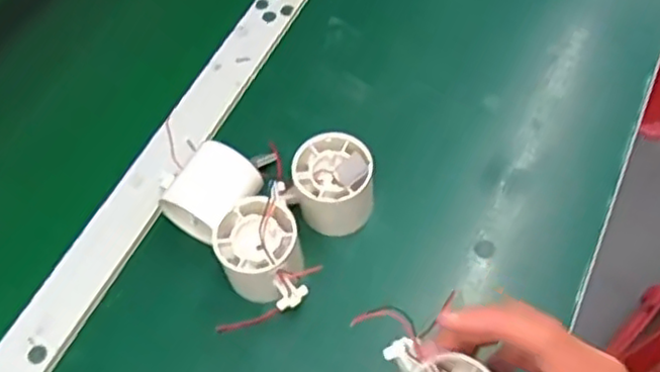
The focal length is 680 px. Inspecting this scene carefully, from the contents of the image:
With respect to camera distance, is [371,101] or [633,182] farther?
[633,182]

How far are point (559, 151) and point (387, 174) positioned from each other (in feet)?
0.435

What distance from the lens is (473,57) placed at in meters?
0.556

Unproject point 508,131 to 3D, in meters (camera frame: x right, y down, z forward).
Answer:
(0.138, -0.042, 0.525)

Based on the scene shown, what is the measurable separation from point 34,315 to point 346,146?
243 mm

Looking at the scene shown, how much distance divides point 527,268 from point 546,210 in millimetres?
49

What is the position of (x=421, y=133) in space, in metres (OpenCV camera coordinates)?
(0.072, -0.041, 0.535)

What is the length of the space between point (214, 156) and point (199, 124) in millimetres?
79

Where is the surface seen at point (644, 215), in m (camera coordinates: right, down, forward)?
(0.622, 0.059, 1.350)

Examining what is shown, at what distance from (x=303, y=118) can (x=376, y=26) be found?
0.116 metres

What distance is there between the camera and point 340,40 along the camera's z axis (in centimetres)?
58.7

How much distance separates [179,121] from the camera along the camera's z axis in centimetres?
54.4

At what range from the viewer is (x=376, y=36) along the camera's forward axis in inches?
23.11

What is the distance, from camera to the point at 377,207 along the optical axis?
19.84 inches

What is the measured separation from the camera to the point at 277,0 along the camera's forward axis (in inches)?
24.06

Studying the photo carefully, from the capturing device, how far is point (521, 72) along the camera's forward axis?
54.9 cm

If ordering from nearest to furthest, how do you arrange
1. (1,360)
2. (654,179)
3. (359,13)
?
(1,360) < (359,13) < (654,179)

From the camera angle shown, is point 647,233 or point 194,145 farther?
point 647,233

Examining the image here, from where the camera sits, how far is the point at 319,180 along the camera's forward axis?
469mm

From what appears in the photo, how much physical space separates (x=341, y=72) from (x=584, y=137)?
7.92 inches

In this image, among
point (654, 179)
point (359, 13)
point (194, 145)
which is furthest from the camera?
point (654, 179)

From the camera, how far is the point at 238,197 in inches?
17.93

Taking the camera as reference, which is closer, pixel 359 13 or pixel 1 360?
pixel 1 360
